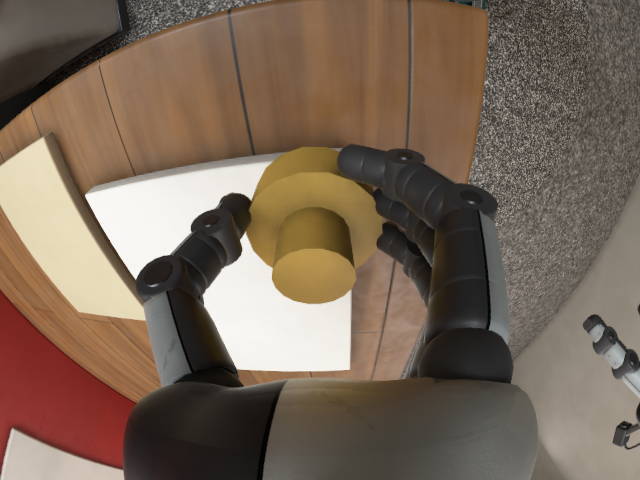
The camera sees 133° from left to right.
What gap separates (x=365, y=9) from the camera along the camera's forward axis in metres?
0.14

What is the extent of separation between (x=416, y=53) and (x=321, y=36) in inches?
2.80

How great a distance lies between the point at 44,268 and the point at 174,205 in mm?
364

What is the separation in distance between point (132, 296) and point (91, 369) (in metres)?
0.85

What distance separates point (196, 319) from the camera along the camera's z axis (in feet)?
0.25

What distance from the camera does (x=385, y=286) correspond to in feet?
1.09

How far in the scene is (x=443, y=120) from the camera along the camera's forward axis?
19.8 cm

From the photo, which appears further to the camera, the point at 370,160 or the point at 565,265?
the point at 565,265

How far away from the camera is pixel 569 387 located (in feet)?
5.39

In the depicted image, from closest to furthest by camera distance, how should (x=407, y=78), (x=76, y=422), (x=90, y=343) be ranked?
1. (x=407, y=78)
2. (x=90, y=343)
3. (x=76, y=422)

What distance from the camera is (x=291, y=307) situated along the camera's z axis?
0.33 m

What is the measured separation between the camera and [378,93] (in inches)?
7.36

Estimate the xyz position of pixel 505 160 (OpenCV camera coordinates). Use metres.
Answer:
(0.886, -0.380, 1.072)

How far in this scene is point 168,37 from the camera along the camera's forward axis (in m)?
0.15

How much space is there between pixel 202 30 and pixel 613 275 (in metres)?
2.77

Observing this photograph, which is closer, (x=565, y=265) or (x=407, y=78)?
(x=407, y=78)

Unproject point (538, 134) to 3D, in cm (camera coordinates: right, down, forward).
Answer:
(104.9, -50.6, 96.1)

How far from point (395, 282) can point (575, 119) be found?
1475mm

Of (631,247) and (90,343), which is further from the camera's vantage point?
(631,247)

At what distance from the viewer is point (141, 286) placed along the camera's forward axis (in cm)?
8.3

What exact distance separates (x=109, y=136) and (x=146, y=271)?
8.28 inches

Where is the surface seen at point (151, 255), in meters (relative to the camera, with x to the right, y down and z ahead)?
(-0.193, 0.018, 0.274)

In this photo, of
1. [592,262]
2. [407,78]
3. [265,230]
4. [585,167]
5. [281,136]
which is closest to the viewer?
[265,230]
